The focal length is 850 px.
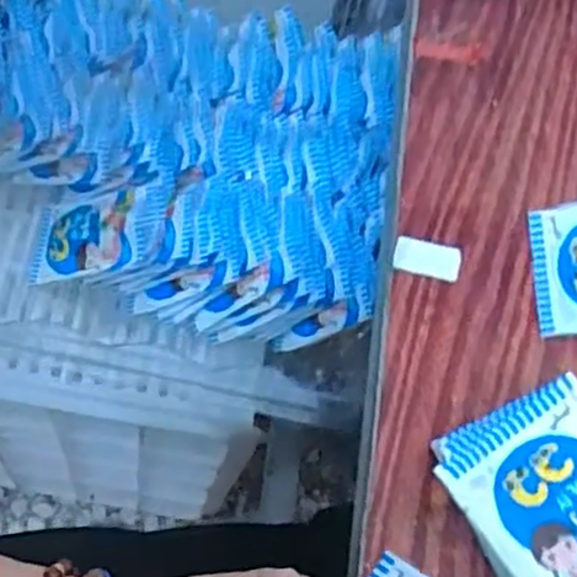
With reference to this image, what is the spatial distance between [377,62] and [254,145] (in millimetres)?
110

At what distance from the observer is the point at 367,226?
59.4cm

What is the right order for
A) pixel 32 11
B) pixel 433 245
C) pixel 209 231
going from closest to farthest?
pixel 433 245 < pixel 209 231 < pixel 32 11

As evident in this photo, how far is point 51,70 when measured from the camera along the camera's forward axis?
63.9 centimetres

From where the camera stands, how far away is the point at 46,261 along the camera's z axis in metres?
0.62

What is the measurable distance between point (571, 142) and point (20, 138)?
375mm

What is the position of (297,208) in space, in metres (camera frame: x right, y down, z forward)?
(0.004, -0.052, 0.605)

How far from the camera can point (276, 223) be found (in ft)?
1.96

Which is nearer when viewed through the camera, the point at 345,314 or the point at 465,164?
the point at 465,164

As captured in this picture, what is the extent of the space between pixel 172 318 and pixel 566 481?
1.052 ft

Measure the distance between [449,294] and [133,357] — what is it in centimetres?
27.0

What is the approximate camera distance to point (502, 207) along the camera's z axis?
1.508ft

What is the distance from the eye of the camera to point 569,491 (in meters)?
0.38

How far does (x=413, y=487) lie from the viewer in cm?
39.2

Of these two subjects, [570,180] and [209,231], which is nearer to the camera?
[570,180]

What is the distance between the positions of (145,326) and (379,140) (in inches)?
8.22

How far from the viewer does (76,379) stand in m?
0.61

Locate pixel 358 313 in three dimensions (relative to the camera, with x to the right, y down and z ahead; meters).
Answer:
(0.045, 0.018, 0.577)

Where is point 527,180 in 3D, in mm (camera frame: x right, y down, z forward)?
(120, -52, 470)

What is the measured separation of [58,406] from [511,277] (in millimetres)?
336

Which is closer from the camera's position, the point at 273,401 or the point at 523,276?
the point at 523,276

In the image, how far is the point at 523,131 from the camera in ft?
1.58

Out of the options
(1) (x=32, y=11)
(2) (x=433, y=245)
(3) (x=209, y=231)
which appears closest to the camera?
(2) (x=433, y=245)
